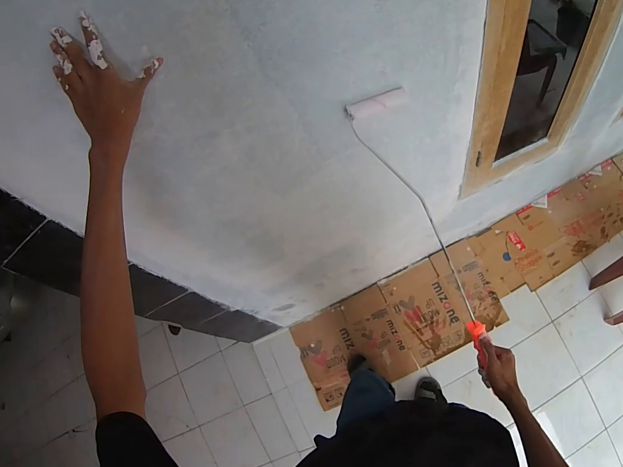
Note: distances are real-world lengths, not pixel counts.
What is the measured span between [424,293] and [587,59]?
3.820ft

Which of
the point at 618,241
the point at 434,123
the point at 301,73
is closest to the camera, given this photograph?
the point at 301,73

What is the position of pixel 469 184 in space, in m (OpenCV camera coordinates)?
(0.503, -0.165, 1.087)

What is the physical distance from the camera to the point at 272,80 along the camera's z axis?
51.7 centimetres

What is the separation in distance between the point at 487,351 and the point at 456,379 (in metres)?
0.92

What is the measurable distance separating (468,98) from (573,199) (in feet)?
4.16

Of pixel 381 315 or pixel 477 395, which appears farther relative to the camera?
pixel 381 315

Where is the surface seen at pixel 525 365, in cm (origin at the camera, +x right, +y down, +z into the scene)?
(89.6, 56.5, 127.6)

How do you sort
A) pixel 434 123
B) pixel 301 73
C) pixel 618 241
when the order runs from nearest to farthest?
1. pixel 301 73
2. pixel 434 123
3. pixel 618 241

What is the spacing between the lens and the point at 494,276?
1.47 m

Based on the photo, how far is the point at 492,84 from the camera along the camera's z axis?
68.4 centimetres

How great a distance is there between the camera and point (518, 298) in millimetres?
1392

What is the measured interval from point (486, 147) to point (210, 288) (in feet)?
2.87

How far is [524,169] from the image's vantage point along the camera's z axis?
115.4 centimetres

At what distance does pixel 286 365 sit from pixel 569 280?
1385 millimetres

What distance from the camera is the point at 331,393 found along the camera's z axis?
1491 mm

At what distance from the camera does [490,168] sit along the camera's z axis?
3.456ft

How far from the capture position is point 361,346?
61.14 inches

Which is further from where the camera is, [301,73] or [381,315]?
[381,315]

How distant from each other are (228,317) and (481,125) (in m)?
1.08

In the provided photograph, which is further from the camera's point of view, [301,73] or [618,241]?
[618,241]

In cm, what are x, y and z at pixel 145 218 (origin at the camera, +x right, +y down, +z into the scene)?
(-31.6, -3.2, 63.8)

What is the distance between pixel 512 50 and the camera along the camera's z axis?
23.57 inches
